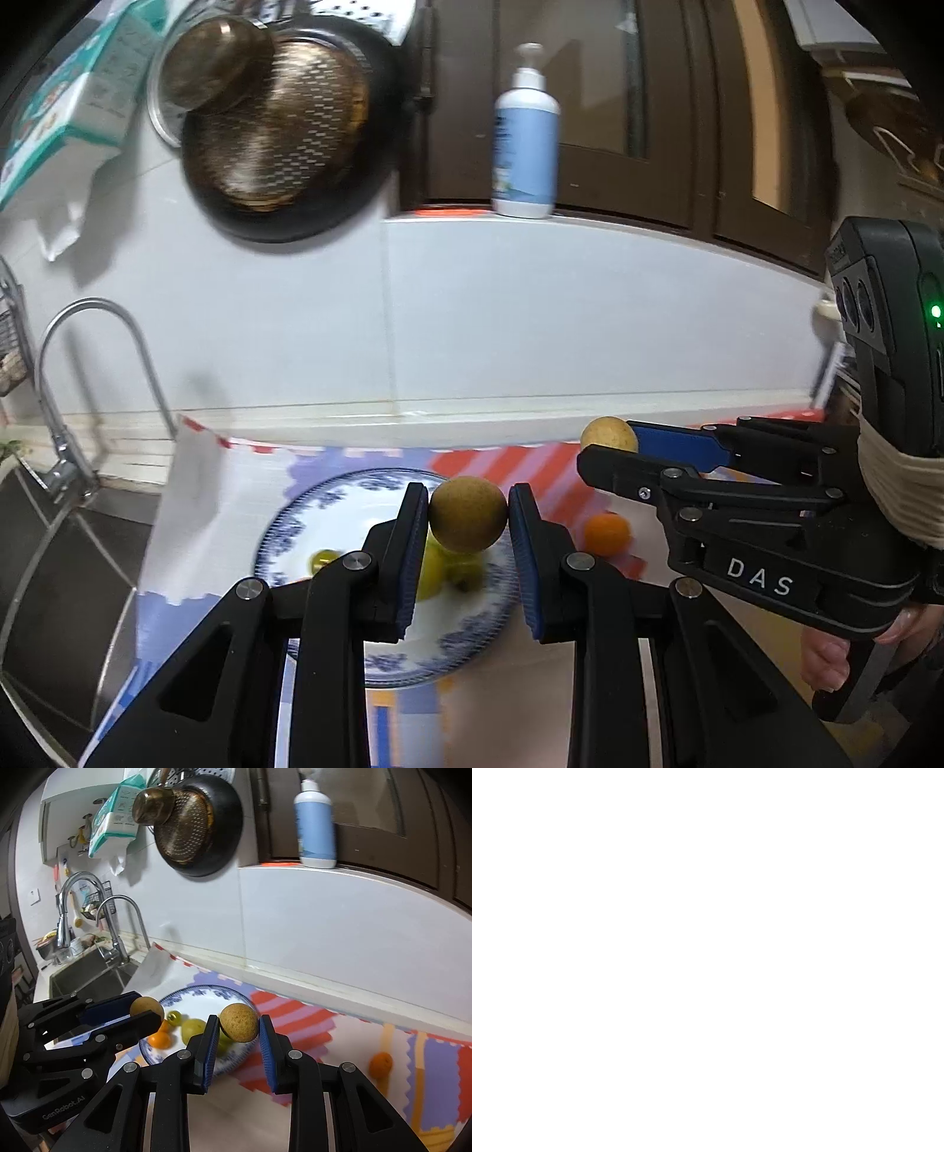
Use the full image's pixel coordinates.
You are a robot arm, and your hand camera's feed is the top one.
the depth at the brown round fruit at x=467, y=514, in millimeters? Tell me briefly.
=> Its depth is about 111 mm.
Range to the blue-rimmed plate at x=331, y=507, in millimeters? Tell me briefly.
=> 310 mm or so.
Is the white backsplash wall at x=531, y=331 nearer the camera than the soap bottle at x=526, y=137 is?
=> no
What's the distance to pixel x=508, y=372 from the camera position, in millimeters? Tell me briefly.
=> That's 373 mm.
Judging from the image, how far is the blue-rimmed plate at x=331, y=507 from the soap bottle at x=526, y=137, in millimeters? Tell me briefly.
=> Around 383 mm.
What's the camera depth reading for pixel x=242, y=634, in millimeters? Tell me briefly.
=> That's 49 mm.
Has pixel x=392, y=357 got more than 810 mm of space between it and the camera?
=> no
